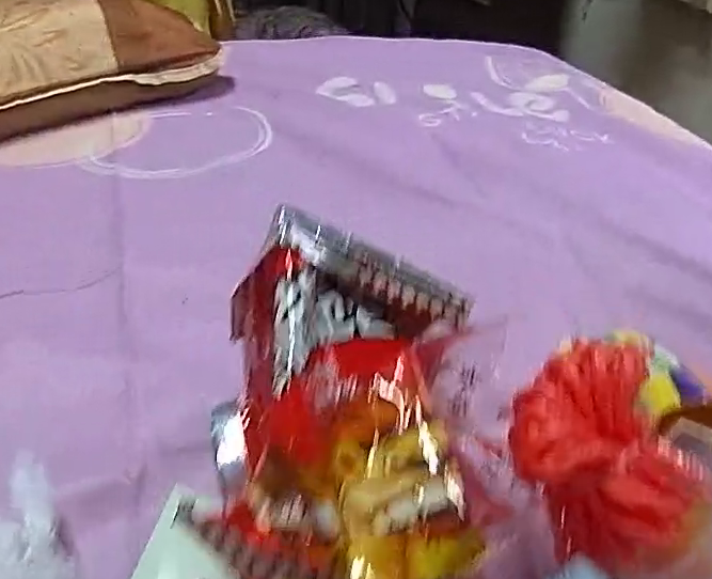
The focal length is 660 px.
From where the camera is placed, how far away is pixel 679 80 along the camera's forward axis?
4.753ft

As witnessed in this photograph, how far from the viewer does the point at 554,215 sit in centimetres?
41.1

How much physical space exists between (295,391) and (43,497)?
0.335 ft

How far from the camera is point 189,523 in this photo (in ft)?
0.58

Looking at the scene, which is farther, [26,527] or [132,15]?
[132,15]

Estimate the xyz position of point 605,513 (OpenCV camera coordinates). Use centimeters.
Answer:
(6.6, 5.5, 15.6)

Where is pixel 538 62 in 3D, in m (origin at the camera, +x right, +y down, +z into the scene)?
(0.226, -0.289, 0.767)

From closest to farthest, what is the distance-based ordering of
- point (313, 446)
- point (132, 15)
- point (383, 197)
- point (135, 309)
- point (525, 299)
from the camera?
1. point (313, 446)
2. point (135, 309)
3. point (525, 299)
4. point (383, 197)
5. point (132, 15)

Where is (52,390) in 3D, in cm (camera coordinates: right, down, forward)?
(-12.5, 3.8, 25.0)

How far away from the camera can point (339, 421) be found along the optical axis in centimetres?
15.5

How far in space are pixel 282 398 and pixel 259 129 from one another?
0.39 metres

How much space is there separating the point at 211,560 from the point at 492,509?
77 mm

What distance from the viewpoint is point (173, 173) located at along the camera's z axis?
43.3cm

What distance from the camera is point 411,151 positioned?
481 mm

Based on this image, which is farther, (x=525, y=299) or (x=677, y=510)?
(x=525, y=299)

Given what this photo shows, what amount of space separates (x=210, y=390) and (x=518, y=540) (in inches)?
5.18

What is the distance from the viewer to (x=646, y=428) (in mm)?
161

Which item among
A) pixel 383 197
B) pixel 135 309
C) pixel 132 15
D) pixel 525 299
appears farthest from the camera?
pixel 132 15

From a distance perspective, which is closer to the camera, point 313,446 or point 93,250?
point 313,446

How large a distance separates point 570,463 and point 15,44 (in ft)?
1.80

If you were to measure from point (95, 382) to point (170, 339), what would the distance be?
4.0 cm

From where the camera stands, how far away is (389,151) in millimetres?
475

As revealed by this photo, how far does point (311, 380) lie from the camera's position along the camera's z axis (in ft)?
0.50
